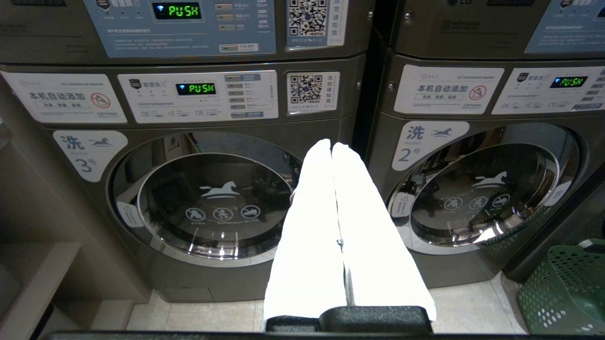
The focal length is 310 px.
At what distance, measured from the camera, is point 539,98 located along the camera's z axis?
64.2cm

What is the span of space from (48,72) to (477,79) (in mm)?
776

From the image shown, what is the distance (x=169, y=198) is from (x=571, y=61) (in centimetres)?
92.0

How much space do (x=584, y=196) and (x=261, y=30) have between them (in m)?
1.080

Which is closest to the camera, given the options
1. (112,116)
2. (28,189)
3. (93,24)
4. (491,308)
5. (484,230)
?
(93,24)

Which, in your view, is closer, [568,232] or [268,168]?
[268,168]

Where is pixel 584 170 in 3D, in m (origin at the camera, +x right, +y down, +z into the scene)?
(0.764, -0.009, 0.847)

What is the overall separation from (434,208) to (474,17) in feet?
1.790

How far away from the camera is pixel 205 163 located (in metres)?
0.729

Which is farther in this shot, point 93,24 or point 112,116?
point 112,116

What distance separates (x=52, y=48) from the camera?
50.2 cm

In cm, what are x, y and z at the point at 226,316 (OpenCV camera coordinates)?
(-29.8, 54.7, 119.1)

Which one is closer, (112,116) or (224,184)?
(112,116)

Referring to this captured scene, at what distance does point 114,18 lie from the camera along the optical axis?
0.473 meters

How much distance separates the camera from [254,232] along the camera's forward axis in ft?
3.034

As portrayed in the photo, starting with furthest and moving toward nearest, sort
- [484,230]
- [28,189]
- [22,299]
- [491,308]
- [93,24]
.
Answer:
[491,308] → [484,230] → [22,299] → [28,189] → [93,24]

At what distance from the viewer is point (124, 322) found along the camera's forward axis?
1139 mm

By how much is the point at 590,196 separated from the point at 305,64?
98.3cm

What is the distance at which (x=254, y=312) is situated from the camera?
1202 mm

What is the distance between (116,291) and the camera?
3.717 ft

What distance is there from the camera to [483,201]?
0.906 m

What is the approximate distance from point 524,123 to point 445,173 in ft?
0.666

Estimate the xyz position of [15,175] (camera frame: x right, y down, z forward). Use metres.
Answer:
(-0.663, 0.005, 0.711)
